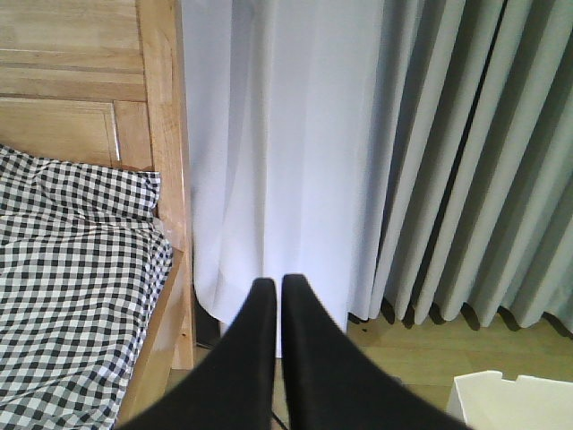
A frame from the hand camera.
depth from camera for the spot at (545,314)
149.9 cm.
depth from camera for the spot at (23,373)
56.4 cm.
depth from camera for the spot at (559,368)
130.7 cm.
depth from camera for the spot at (15,227)
76.6 cm.
depth from camera for the spot at (310,316)
9.4 cm.
depth from camera for the spot at (240,275)
109.4 cm.
